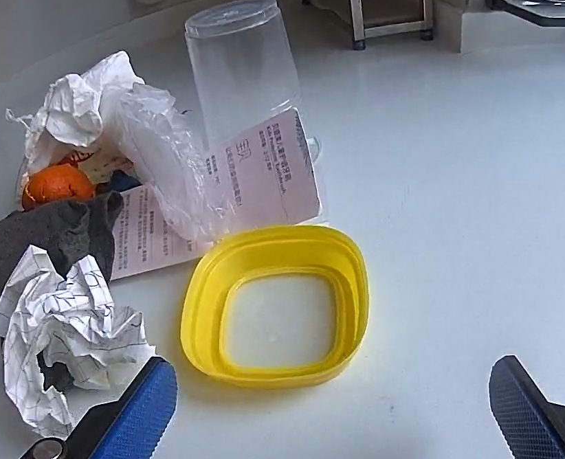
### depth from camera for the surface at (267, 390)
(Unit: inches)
5.9

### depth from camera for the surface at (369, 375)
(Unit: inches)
5.8

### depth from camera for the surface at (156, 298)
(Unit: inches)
7.6

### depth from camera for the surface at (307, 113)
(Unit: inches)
11.4

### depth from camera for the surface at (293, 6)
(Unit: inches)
20.4

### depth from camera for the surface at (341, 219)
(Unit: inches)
8.2

